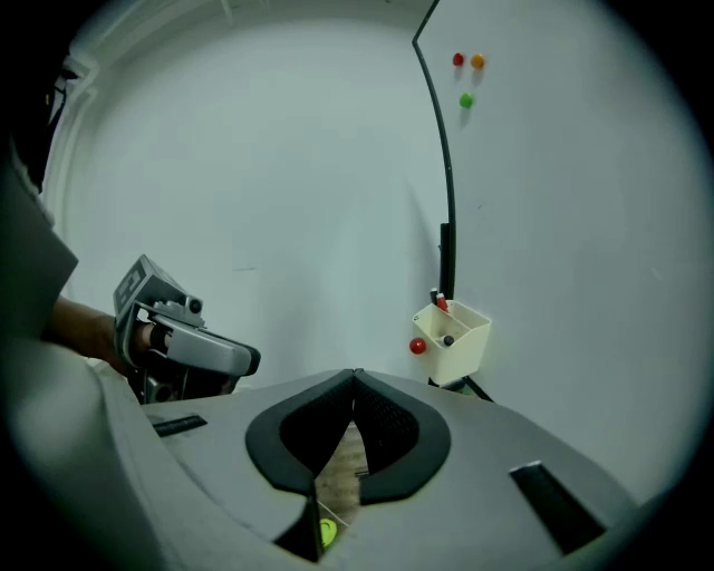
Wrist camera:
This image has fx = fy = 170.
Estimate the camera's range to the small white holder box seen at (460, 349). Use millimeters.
223
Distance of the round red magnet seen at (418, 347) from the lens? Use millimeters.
266
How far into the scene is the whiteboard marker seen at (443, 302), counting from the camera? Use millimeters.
298
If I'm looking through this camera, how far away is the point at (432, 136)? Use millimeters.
635
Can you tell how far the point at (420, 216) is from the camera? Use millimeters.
705
